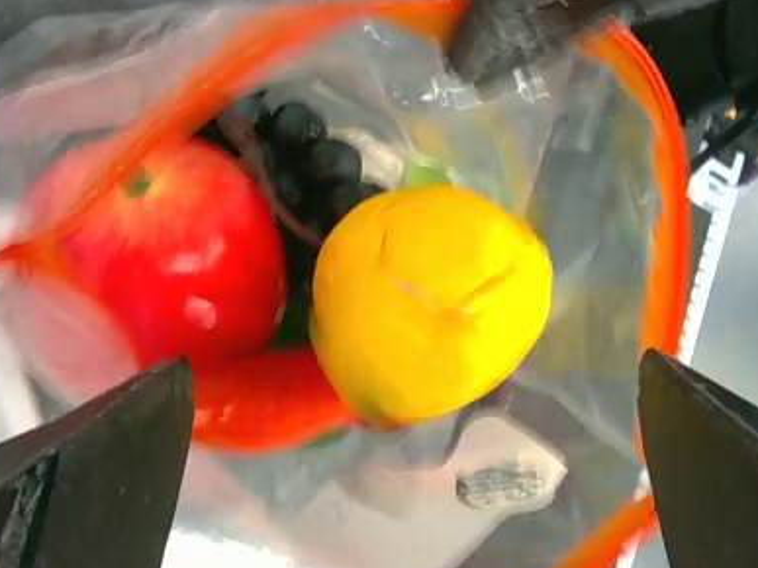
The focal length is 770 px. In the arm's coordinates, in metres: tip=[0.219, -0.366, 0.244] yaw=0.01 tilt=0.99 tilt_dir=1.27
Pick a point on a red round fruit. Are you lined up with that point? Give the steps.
Red round fruit: at (165, 247)
Spot straight below the gripper: (327, 360)
Offset right in the picture ~ -0.040 m
Offset up in the picture ~ 0.028 m
Picture right, in the arm's axes = (cos(yaw), sin(yaw)) = (cos(0.01), sin(0.01)) = (1.000, 0.010)
Picture up, in the arm's axes = (-sin(yaw), cos(yaw)) = (-0.010, 1.000)
Move = offset right * picture right + offset up * picture up = -0.040 * (1.000, 0.010) + 0.028 * (-0.010, 1.000) = (-0.040, 0.028) m
Goal = tip + move = (0.219, -0.366) + (-0.040, 0.028) = (0.179, -0.338) m
Length of the move = sqrt((-0.040)**2 + 0.028**2) = 0.049 m
Lined up (within 0.02 m)? 0.049 >= 0.02, so no
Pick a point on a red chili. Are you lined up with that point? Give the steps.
Red chili: at (265, 400)
Spot straight below the gripper: (327, 360)
Offset right in the picture ~ -0.014 m
Offset up in the picture ~ -0.011 m
Picture right, in the arm's axes = (cos(yaw), sin(yaw)) = (cos(0.01), sin(0.01)) = (1.000, 0.010)
Picture up, in the arm's axes = (-sin(yaw), cos(yaw)) = (-0.010, 1.000)
Move = offset right * picture right + offset up * picture up = -0.014 * (1.000, 0.010) + (-0.011) * (-0.010, 1.000) = (-0.014, -0.011) m
Goal = tip + move = (0.219, -0.366) + (-0.014, -0.011) = (0.205, -0.377) m
Length of the move = sqrt((-0.014)**2 + (-0.011)**2) = 0.018 m
Lined up (within 0.02 m)? 0.018 < 0.02, so yes
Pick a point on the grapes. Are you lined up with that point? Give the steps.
Grapes: at (302, 161)
Spot straight below the gripper: (327, 360)
Offset right in the picture ~ 0.002 m
Offset up in the picture ~ 0.057 m
Picture right, in the arm's axes = (cos(yaw), sin(yaw)) = (cos(0.01), sin(0.01)) = (1.000, 0.010)
Picture up, in the arm's axes = (-sin(yaw), cos(yaw)) = (-0.010, 1.000)
Move = offset right * picture right + offset up * picture up = 0.002 * (1.000, 0.010) + 0.057 * (-0.010, 1.000) = (0.001, 0.057) m
Goal = tip + move = (0.219, -0.366) + (0.001, 0.057) = (0.220, -0.309) m
Length of the move = sqrt(0.001**2 + 0.057**2) = 0.057 m
Lined up (within 0.02 m)? 0.057 >= 0.02, so no
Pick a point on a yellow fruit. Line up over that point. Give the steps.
Yellow fruit: at (433, 300)
Spot straight below the gripper: (327, 360)
Offset right in the picture ~ 0.020 m
Offset up in the picture ~ 0.015 m
Picture right, in the arm's axes = (cos(yaw), sin(yaw)) = (cos(0.01), sin(0.01)) = (1.000, 0.010)
Picture up, in the arm's axes = (-sin(yaw), cos(yaw)) = (-0.010, 1.000)
Move = offset right * picture right + offset up * picture up = 0.020 * (1.000, 0.010) + 0.015 * (-0.010, 1.000) = (0.020, 0.015) m
Goal = tip + move = (0.219, -0.366) + (0.020, 0.015) = (0.239, -0.351) m
Length of the move = sqrt(0.020**2 + 0.015**2) = 0.025 m
Lined up already (within 0.02 m)? 0.025 >= 0.02, so no
